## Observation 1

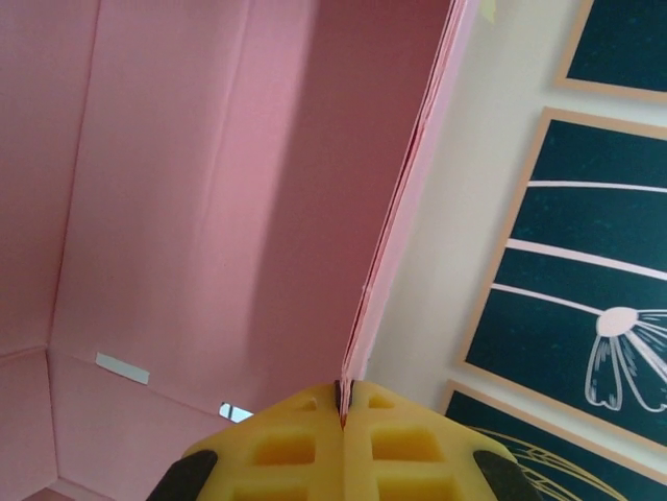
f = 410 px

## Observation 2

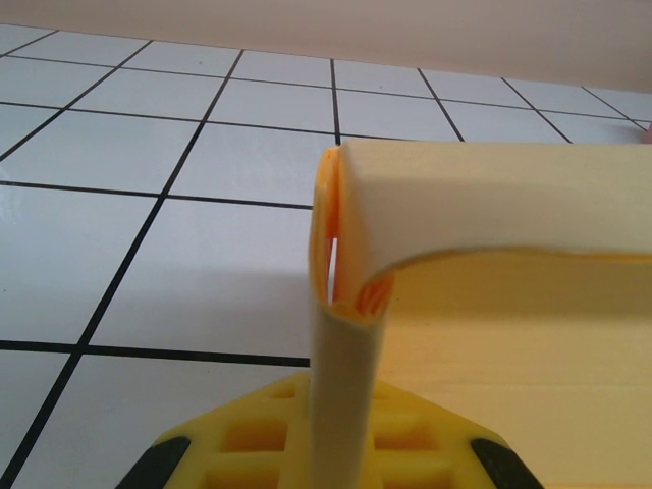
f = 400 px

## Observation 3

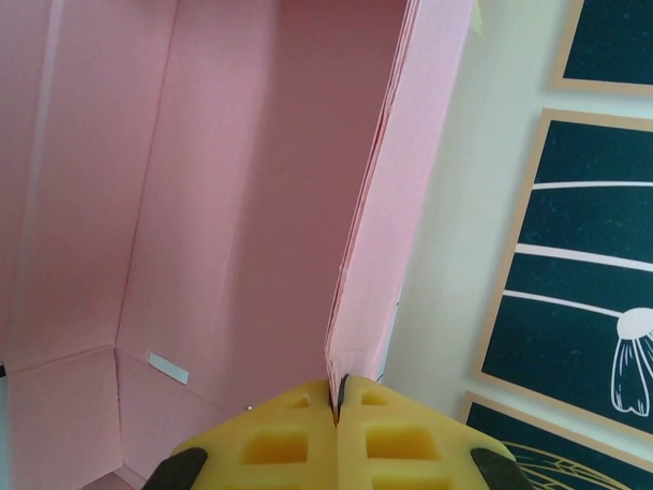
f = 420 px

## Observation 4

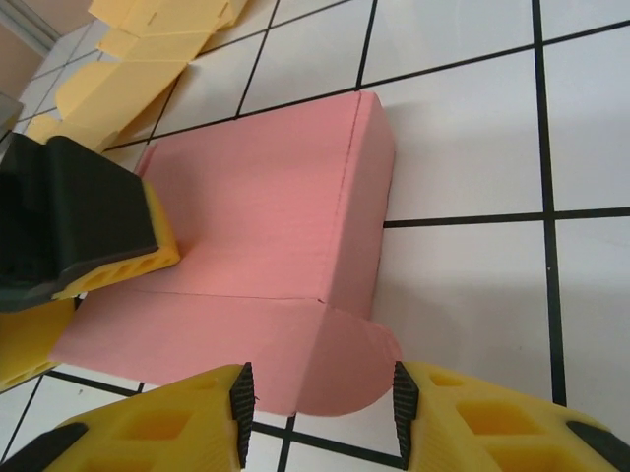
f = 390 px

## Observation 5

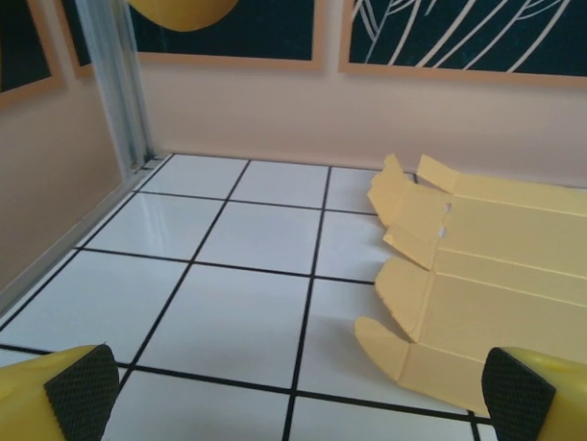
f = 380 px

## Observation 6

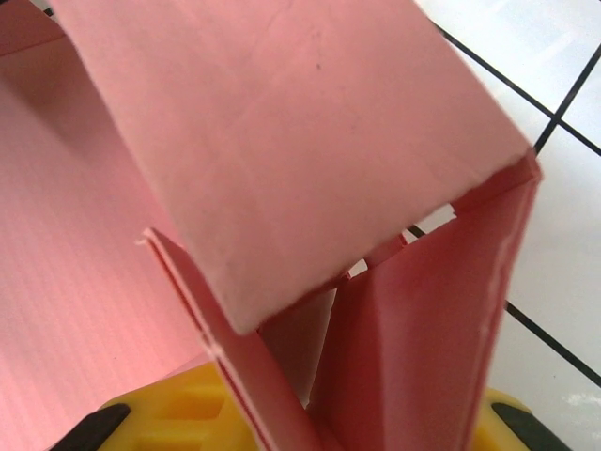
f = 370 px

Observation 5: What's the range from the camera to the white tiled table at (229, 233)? 344 mm.
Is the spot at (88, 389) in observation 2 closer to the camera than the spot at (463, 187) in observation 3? Yep.
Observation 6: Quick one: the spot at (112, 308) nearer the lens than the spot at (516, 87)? Yep.
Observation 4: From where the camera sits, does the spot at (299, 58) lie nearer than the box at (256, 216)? Nope.
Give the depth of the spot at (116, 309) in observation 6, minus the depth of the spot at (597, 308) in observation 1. -333 mm.
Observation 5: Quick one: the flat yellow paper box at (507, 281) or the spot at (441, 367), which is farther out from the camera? The flat yellow paper box at (507, 281).
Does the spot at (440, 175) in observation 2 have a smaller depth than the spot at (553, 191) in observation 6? Yep.
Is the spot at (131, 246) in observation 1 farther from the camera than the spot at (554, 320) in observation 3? Nope.
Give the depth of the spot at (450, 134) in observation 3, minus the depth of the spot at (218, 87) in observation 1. 378 mm.
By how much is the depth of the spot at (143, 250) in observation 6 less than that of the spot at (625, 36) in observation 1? 280 mm.
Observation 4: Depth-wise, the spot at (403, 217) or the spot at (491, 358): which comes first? The spot at (491, 358).
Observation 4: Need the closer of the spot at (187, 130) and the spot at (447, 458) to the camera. The spot at (447, 458).
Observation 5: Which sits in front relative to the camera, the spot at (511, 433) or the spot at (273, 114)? The spot at (511, 433).
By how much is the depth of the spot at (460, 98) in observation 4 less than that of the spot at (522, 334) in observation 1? 292 mm.
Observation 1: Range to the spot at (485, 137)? 480 mm.
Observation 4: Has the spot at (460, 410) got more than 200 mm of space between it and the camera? Nope.
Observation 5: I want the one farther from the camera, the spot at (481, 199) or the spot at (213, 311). The spot at (481, 199).
